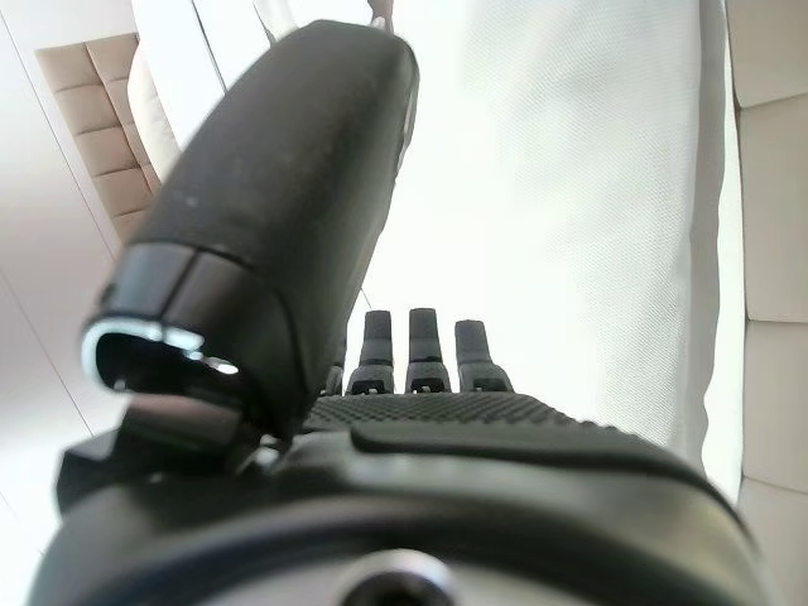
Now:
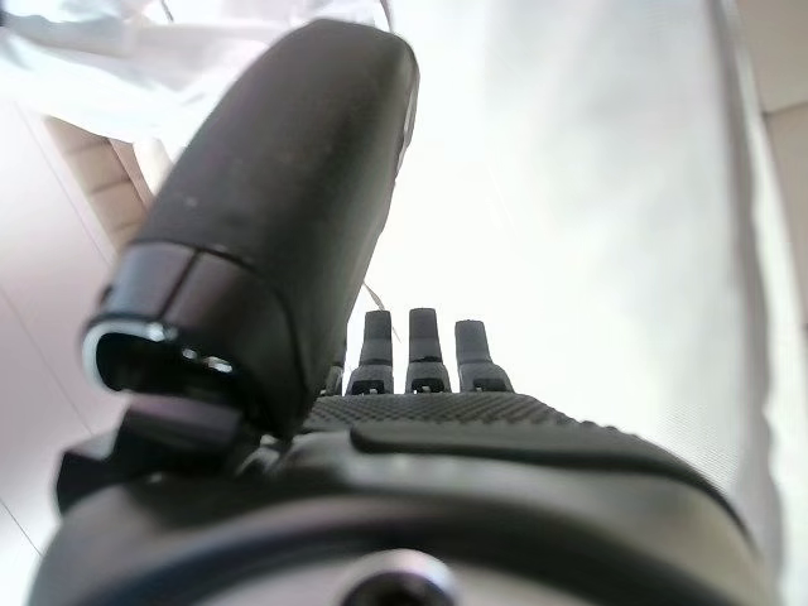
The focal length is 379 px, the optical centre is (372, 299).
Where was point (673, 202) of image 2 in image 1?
[636, 184]
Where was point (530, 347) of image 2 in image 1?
[487, 316]
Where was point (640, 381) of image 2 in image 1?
[585, 356]
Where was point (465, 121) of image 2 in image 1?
[444, 81]
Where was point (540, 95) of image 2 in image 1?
[519, 61]
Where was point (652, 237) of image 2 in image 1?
[611, 217]
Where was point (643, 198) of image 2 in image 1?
[607, 177]
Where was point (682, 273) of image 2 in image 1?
[636, 255]
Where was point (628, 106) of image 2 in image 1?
[602, 82]
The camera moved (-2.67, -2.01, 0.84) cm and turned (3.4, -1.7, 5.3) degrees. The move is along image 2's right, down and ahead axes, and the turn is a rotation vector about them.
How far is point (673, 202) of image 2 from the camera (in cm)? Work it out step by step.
In image 1: (636, 184)
Lens distortion: small
With the camera's turn undone = (636, 184) rotated by (-3.4, 1.7, -5.3) degrees = (637, 182)
Parallax in x = 637 − 673 = -36 px
Pixels from centre = 637 − 372 = 265 px
Depth = (focal length × move right − pixels from centre × move ahead) ÷ parallax = (379 × (-2.67) − 265 × 0.84) ÷ (-36) = (-1011.93 − 222.6) ÷ (-36) = -1234.53 ÷ (-36) = 34.3 cm
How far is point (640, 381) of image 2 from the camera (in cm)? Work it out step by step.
In image 1: (585, 356)
Lens distortion: small
With the camera's turn undone = (585, 356) rotated by (-3.4, 1.7, -5.3) degrees = (608, 359)
Parallax in x = 608 − 640 = -32 px
Pixels from centre = 608 − 372 = 236 px
Depth = (focal length × move right − pixels from centre × move ahead) ÷ parallax = (379 × (-2.67) − 236 × 0.84) ÷ (-32) = (-1011.93 − 198.24) ÷ (-32) = -1210.17 ÷ (-32) = 37.8 cm
